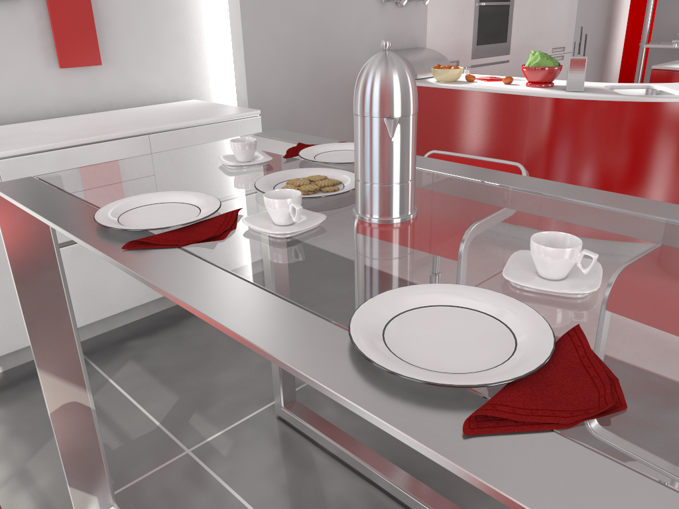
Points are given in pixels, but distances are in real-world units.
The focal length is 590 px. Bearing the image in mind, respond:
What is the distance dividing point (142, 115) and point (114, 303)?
2.99 ft

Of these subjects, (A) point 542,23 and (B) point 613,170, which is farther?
(A) point 542,23

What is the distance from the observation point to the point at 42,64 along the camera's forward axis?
2.77m

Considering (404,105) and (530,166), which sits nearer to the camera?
(404,105)

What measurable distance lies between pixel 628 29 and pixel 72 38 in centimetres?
622

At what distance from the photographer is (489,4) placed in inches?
185

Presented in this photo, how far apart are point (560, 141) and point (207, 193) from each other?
8.43 feet

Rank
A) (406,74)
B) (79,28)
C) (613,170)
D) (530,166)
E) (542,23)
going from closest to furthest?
(406,74), (79,28), (613,170), (530,166), (542,23)

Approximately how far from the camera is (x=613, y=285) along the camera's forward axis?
2.44ft

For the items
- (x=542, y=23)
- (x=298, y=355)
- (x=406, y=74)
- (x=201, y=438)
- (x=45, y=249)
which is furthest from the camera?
(x=542, y=23)

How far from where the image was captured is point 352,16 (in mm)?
3775

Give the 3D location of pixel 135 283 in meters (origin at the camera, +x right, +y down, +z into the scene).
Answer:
(-0.92, 0.13, 2.66)

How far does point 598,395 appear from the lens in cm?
53

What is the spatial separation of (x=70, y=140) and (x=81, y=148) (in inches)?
2.1

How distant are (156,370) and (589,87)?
9.06 ft

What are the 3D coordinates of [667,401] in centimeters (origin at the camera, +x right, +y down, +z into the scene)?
(29, 13, 53)

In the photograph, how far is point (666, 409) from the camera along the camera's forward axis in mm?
517

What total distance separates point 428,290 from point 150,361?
198cm

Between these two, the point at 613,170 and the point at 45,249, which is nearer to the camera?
the point at 45,249

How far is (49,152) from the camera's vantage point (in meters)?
2.25

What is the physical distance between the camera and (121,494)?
1769 millimetres

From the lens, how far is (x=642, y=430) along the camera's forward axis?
0.49 metres

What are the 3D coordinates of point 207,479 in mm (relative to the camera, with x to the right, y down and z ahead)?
(-408, 695, 1815)
